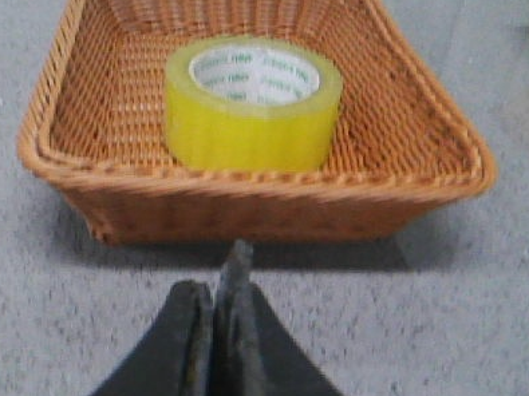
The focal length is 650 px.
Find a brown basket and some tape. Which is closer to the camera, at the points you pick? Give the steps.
Brown basket: at (406, 155), depth ~ 39.7 cm
Tape: at (231, 79), depth ~ 44.7 cm
Compare the depths: 39.7 < 44.7
Answer: brown basket
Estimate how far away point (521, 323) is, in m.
0.335
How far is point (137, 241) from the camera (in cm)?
35.6
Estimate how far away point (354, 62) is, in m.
0.500
